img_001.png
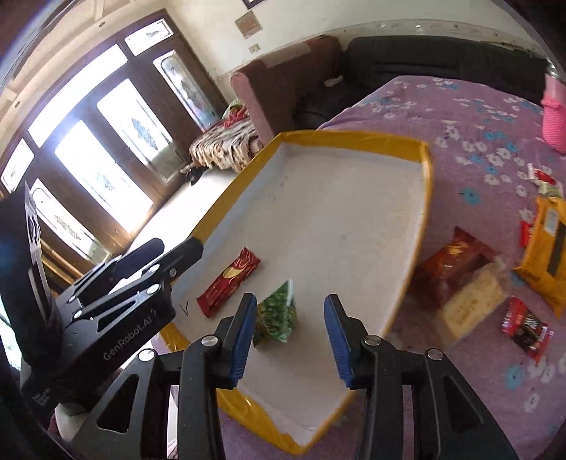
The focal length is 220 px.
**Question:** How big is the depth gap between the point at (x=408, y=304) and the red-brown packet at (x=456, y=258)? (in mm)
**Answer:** 27 mm.

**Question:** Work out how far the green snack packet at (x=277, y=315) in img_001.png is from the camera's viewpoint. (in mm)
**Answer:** Approximately 151 mm.

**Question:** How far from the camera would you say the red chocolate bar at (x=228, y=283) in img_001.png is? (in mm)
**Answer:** Around 224 mm.

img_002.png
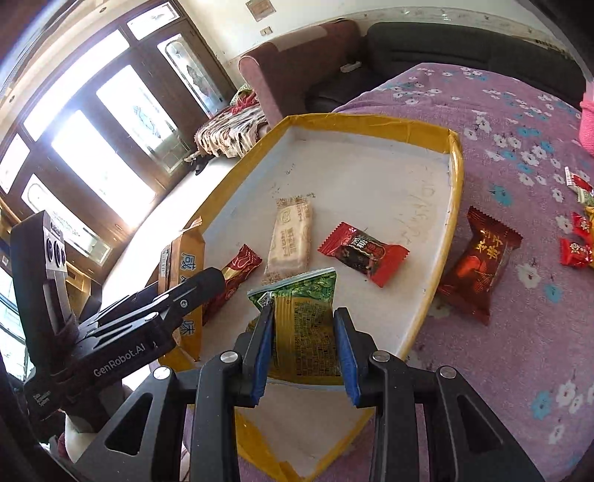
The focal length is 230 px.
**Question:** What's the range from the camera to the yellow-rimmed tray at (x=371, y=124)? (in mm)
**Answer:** That's 226 mm.

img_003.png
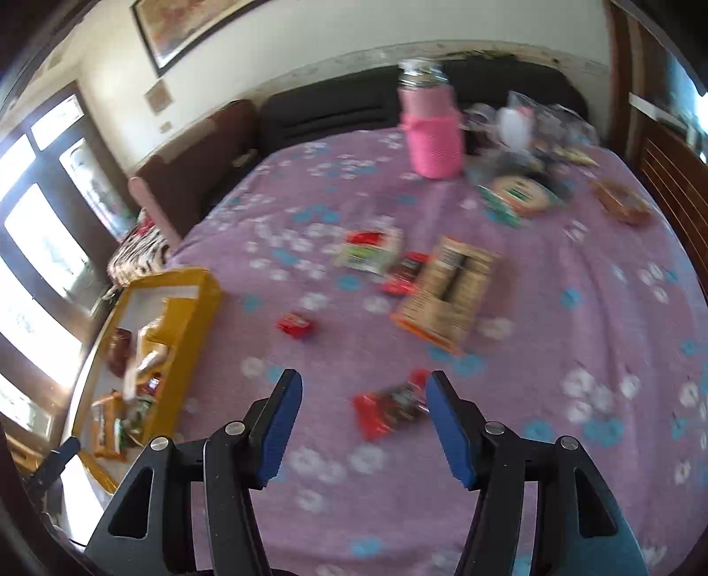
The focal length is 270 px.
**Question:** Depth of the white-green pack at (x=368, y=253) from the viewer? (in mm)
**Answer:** The depth is 284 mm.

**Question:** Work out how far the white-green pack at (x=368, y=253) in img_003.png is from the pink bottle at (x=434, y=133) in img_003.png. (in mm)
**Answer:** The distance is about 202 mm.

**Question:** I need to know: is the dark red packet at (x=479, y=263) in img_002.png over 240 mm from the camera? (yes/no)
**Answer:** no

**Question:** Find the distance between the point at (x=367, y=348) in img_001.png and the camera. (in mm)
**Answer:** 72 mm from the camera.

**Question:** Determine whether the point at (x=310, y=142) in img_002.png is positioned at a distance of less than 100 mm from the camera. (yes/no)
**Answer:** no

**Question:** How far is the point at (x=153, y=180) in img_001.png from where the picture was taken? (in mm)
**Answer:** The depth is 2419 mm.

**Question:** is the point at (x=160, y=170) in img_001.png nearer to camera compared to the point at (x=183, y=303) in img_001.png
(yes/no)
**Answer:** no

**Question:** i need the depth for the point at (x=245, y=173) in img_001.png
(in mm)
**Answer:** Depth: 287 mm.

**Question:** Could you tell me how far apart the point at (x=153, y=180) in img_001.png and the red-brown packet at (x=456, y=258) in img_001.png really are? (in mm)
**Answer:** Straight line: 3114 mm.

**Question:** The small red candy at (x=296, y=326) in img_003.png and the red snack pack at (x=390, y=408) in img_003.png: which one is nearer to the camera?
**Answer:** The red snack pack is closer.

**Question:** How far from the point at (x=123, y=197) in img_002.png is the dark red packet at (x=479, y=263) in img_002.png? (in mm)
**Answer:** Around 3129 mm, point to point.

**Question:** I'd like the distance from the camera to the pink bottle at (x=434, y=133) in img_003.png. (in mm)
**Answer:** Somewhere near 309 mm.

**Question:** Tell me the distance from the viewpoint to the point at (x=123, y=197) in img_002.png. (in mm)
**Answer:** Roughly 2092 mm from the viewpoint.

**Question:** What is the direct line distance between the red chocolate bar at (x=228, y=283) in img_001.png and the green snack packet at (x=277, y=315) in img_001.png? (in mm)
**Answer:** It's about 92 mm.

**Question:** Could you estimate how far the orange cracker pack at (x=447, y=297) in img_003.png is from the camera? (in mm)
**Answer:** About 227 mm from the camera.

